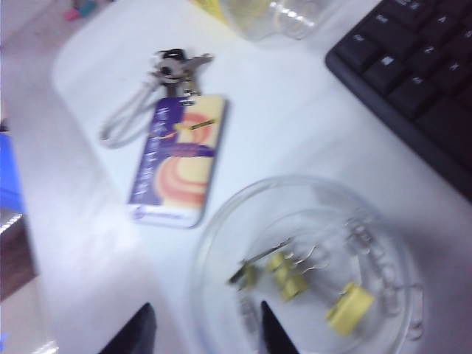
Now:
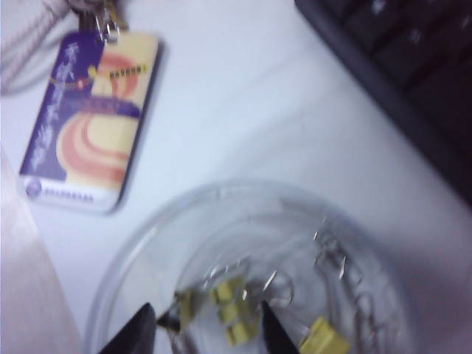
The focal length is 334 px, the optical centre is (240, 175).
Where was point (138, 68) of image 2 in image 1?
[210, 121]
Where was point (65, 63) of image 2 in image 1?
[160, 122]
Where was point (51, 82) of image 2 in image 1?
[150, 136]
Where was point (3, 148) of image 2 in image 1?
[115, 185]
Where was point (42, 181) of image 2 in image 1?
[145, 206]
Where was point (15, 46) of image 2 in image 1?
[122, 112]
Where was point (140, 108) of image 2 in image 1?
[214, 149]
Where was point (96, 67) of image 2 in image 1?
[180, 123]
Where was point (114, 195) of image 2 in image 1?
[197, 213]
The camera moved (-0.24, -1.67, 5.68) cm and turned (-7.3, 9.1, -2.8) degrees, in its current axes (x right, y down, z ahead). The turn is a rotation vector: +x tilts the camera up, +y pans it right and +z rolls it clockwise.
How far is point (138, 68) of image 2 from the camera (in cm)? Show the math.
In image 1: (210, 121)
Lens distortion: small
Without the rotation = (210, 121) rotated by (7.3, -9.1, 2.8) degrees = (157, 71)
Parallax in x = 157 − 138 = 19 px
Pixels from centre = 157 − 240 = -83 px
Depth = (focal length × move right − pixels from centre × move ahead) / parallax = (334 × (-0.24) − (-83) × 5.68) / 19 = (-80.16 − (-471.44)) / 19 = 391.28 / 19 = 20.6 cm
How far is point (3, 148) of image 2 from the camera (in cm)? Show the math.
In image 1: (115, 185)
Lens distortion: small
Without the rotation = (115, 185) rotated by (7.3, -9.1, 2.8) degrees = (50, 133)
Parallax in x = 50 − 3 = 47 px
Pixels from centre = 50 − 240 = -190 px
Depth = (focal length × move right − pixels from centre × move ahead) / parallax = (334 × (-0.24) − (-190) × 5.68) / 47 = (-80.16 − (-1079.2)) / 47 = 999.04 / 47 = 21.3 cm
